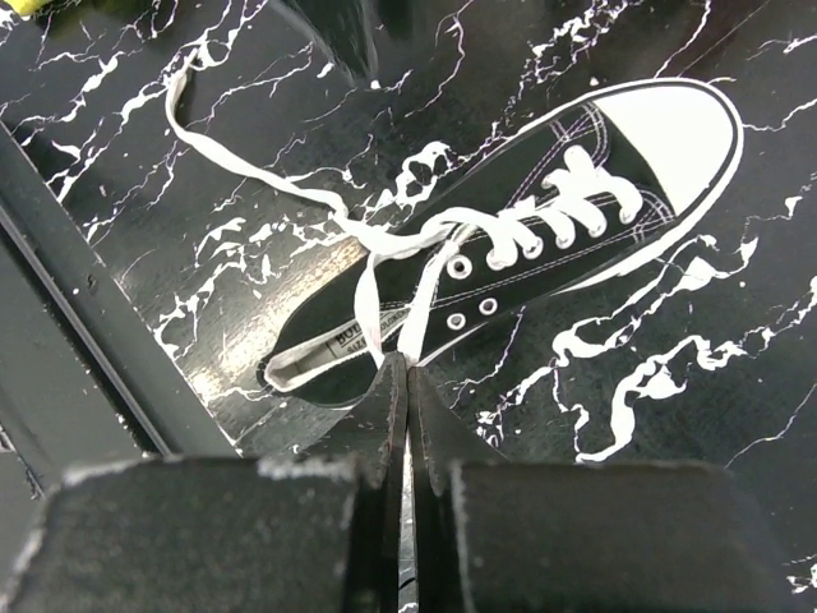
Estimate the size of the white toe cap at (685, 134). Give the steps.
True span: about 5.5 cm
Opposite edges: (648, 83), (716, 175)
Apparent span = sqrt((716 - 648)^2 + (175 - 83)^2) = 114 px
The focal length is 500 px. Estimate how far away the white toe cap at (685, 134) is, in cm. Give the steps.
Depth = focal length * true span / apparent span = 500 * 5.5 / 114 = 24.1 cm
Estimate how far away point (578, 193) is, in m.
0.218
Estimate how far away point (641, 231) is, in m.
0.229
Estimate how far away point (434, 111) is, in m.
0.289
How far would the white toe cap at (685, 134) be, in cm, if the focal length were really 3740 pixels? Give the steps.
Depth = focal length * true span / apparent span = 3740 * 5.5 / 114 = 180.4 cm
